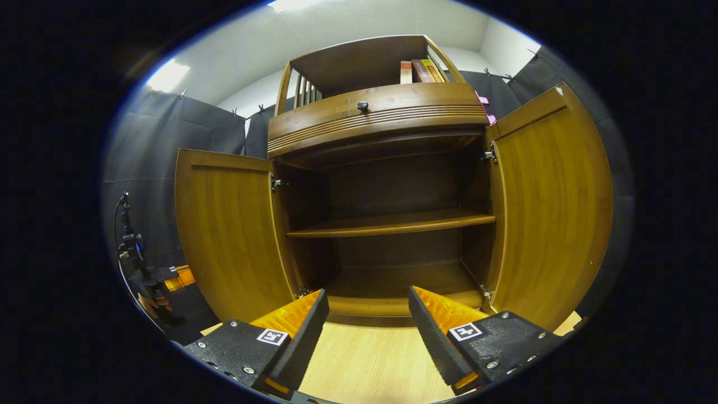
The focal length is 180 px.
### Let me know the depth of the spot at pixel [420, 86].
About 13.5 inches

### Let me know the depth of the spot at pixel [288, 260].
About 20.2 inches

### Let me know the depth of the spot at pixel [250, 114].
About 47.8 inches

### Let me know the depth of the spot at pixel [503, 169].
About 11.4 inches

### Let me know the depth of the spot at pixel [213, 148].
About 37.4 inches

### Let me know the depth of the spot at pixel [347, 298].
About 23.0 inches

